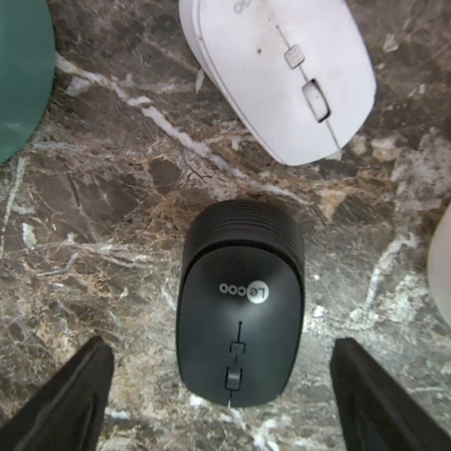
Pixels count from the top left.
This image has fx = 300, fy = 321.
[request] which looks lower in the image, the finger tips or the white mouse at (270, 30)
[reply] the finger tips
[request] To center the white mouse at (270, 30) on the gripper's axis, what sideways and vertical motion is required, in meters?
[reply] 0.019 right, then 0.086 up
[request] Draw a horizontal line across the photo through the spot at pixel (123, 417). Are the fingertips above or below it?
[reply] above
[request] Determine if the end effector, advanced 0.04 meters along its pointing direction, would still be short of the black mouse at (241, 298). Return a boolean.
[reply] false
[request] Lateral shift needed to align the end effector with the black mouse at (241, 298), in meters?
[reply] 0.008 right
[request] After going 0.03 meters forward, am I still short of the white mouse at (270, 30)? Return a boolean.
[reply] true
